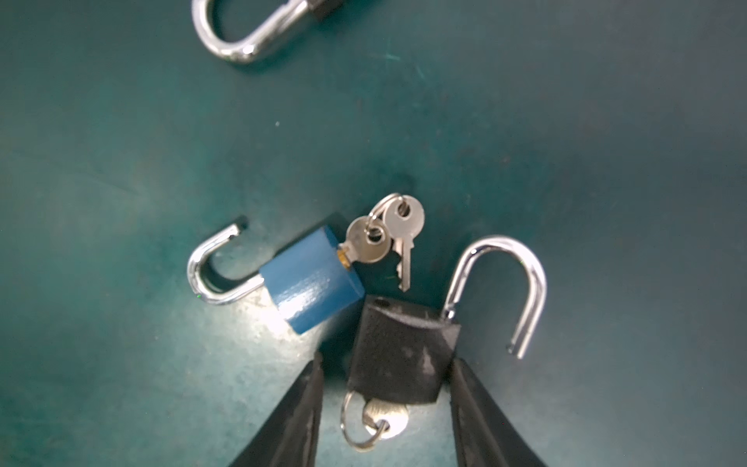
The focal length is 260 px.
Operator: If a reach ended at the key located at x=367, y=245 instead of the silver shackle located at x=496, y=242, which way must the arm go to fix it, left or right?
(a) left (b) right
Robot: (b) right
Operator: To set a block down between the blue padlock and the silver shackle in the image, which side of the silver shackle should it go on, right or left?
(a) left (b) right
Robot: (a) left
